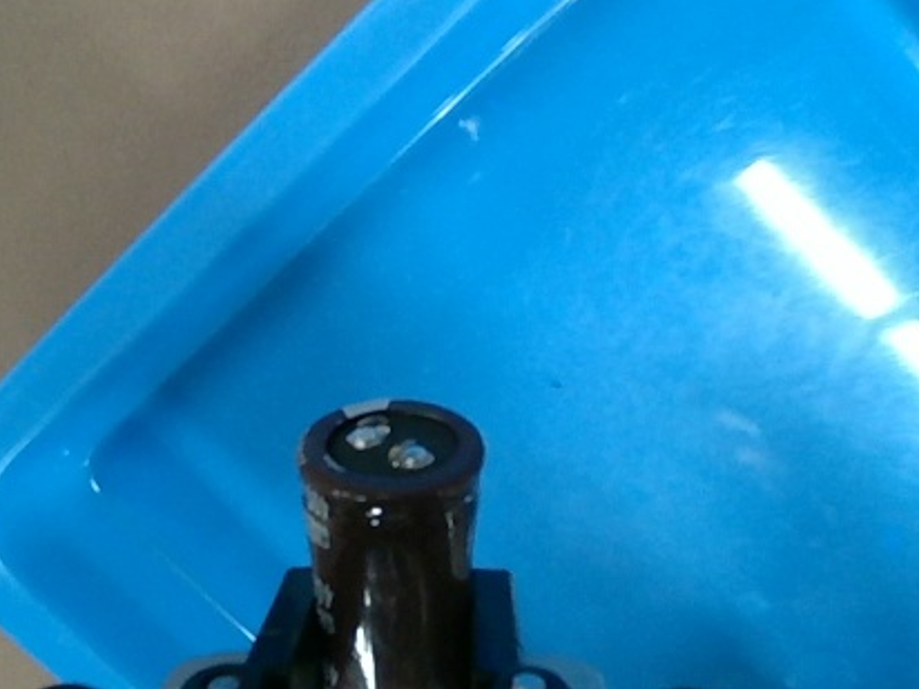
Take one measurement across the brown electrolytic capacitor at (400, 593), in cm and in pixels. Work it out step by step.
Actual size: about 2.4 cm
Edges: (317, 593), (469, 593)
Apparent size = 469 - 317 = 152 px
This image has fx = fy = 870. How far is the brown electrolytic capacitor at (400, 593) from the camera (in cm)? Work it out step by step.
Distance from the camera = focal length * actual size / apparent size = 870 * 2.4 / 152 = 13.7 cm
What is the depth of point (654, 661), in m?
0.225
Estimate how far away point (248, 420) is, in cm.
21.2
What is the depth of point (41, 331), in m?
0.213
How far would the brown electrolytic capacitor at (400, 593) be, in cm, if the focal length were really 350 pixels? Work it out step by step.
Distance from the camera = focal length * actual size / apparent size = 350 * 2.4 / 152 = 5.5 cm
